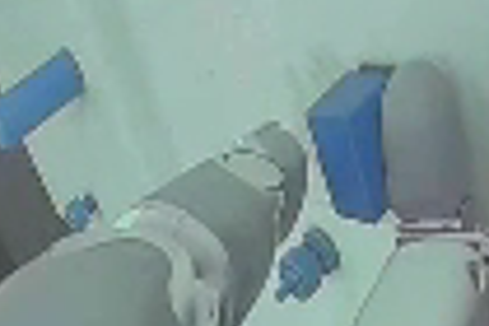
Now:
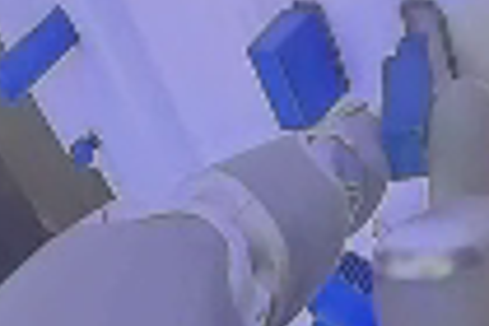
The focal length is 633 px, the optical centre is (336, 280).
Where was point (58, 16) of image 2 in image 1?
[64, 60]
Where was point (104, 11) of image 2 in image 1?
[117, 59]
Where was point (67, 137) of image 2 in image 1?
[61, 197]
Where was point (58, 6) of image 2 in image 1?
[65, 49]
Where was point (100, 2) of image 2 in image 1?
[113, 48]
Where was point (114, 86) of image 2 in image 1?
[120, 144]
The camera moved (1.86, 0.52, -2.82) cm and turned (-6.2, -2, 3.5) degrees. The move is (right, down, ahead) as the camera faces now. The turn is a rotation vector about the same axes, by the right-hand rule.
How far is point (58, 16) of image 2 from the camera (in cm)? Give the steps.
Same point in image 1: (64, 60)
Lens distortion: too large to triangulate
Depth ≈ 24.1 cm
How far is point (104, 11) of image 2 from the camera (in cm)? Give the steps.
Same point in image 1: (117, 59)
Lens distortion: too large to triangulate
Depth ≈ 23.0 cm
